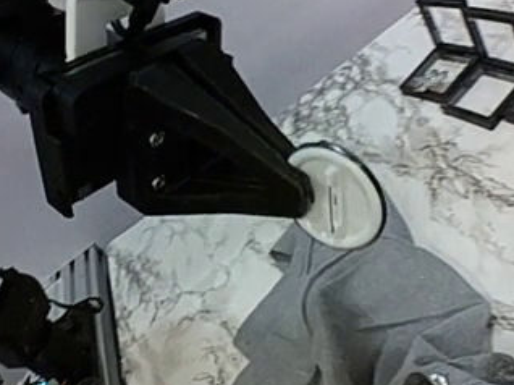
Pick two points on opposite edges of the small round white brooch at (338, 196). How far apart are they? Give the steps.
Physical size ≈ 3.6 cm
Opposite edges: (332, 146), (346, 250)
Apparent size = √((346 − 332)² + (250 − 146)²) = 105 px
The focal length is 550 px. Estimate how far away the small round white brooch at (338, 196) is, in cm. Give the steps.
Distance from the camera = focal length × physical size ÷ apparent size = 550 × 3.6 ÷ 105 = 18.9 cm
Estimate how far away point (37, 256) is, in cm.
74.9
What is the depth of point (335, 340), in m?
0.344
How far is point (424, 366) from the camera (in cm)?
25.3
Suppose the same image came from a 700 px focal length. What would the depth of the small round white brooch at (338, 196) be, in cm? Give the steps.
Distance from the camera = focal length × physical size ÷ apparent size = 700 × 3.6 ÷ 105 = 24.0 cm
